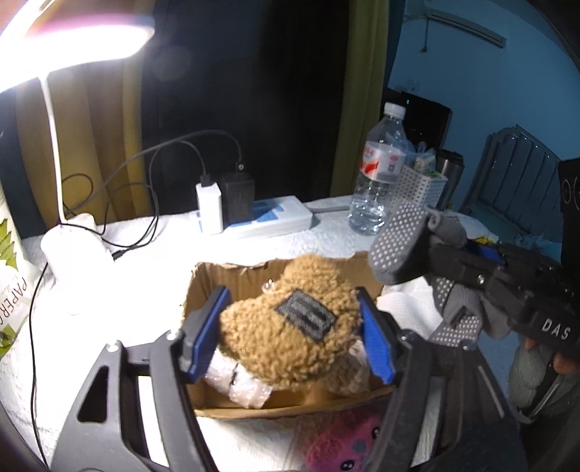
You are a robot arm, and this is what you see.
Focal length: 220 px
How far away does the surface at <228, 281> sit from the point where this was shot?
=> around 201mm
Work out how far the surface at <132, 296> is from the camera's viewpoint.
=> around 210mm
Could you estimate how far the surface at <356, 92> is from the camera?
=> around 735mm
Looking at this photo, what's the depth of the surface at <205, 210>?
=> around 266mm
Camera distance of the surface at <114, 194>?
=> around 367mm
